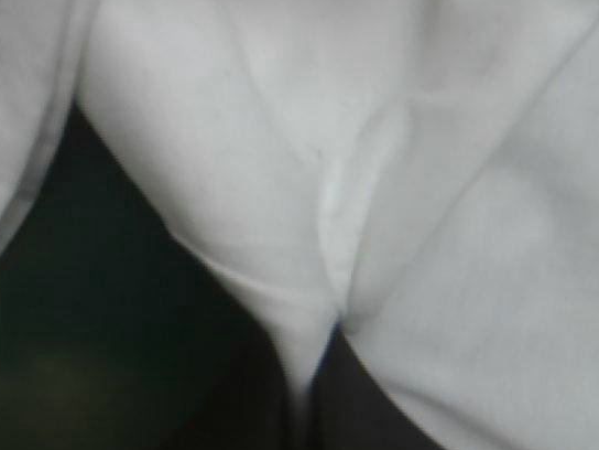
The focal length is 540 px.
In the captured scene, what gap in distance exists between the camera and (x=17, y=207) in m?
0.110

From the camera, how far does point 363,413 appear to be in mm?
79

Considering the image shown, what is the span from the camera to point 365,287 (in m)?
0.125

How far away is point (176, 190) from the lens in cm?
11.0

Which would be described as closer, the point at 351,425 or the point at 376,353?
the point at 351,425

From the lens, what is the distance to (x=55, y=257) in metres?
0.115

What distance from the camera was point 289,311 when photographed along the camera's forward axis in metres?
0.110

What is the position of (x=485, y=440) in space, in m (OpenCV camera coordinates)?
(0.044, 0.051, 0.133)

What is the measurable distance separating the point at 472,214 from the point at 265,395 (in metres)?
0.076

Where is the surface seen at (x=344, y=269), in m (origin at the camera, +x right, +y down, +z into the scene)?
(0.010, 0.010, 0.123)

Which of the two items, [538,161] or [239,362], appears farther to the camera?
[538,161]

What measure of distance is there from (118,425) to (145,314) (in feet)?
0.081

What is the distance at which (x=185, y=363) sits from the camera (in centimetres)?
12.1

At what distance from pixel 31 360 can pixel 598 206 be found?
0.139 metres

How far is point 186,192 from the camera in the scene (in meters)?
0.110

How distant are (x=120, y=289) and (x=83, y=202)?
20 millimetres

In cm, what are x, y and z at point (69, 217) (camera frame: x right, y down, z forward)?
(-4.8, -0.2, 11.4)

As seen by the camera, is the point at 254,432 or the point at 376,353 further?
the point at 376,353

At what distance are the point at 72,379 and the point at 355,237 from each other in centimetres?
6.9

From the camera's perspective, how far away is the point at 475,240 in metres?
0.134

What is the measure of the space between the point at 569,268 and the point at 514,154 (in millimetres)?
32
